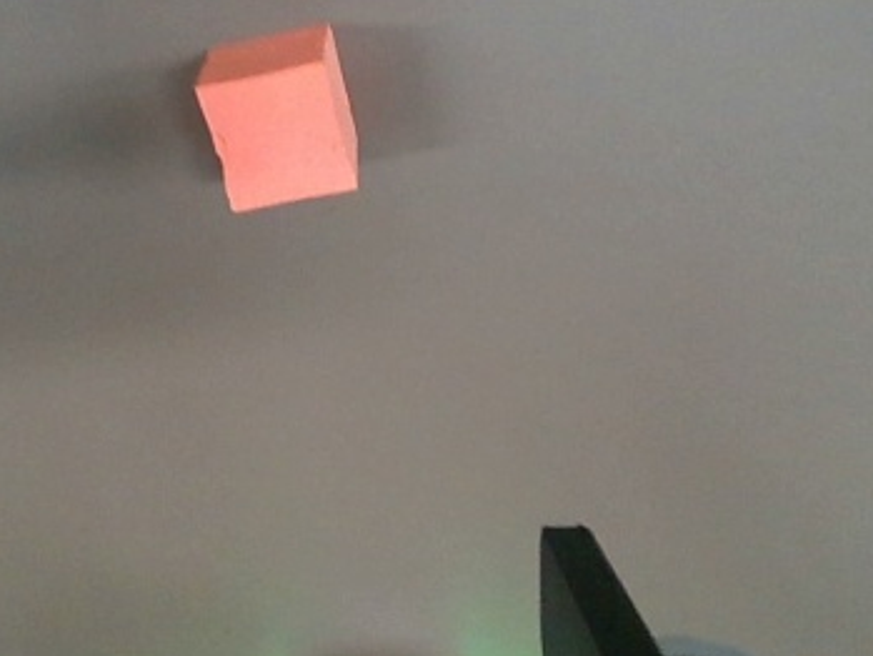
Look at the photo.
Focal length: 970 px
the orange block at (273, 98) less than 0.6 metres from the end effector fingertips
Yes.

